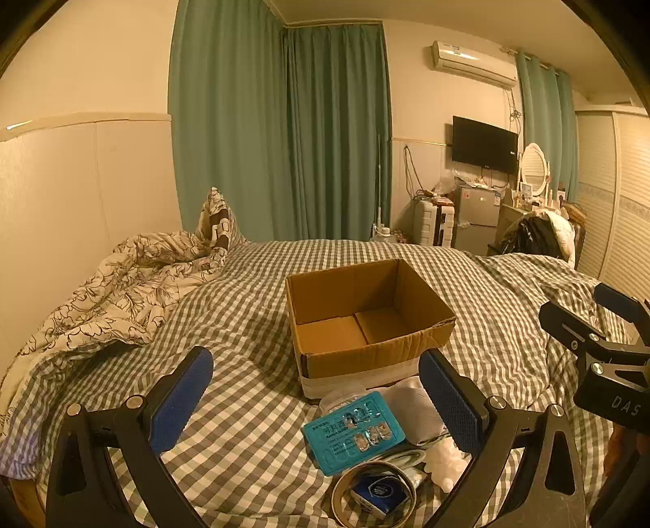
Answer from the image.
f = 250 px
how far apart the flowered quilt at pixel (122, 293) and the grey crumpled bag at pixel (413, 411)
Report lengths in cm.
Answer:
61.6 cm
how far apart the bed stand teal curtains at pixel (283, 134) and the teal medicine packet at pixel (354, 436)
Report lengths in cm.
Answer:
227.9 cm
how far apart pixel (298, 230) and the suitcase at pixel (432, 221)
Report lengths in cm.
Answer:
128.6 cm
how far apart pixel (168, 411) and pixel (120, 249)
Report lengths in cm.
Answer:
61.6 cm
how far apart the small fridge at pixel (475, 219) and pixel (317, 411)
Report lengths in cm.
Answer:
200.1 cm
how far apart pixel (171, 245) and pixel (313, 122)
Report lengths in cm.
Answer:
199.2 cm
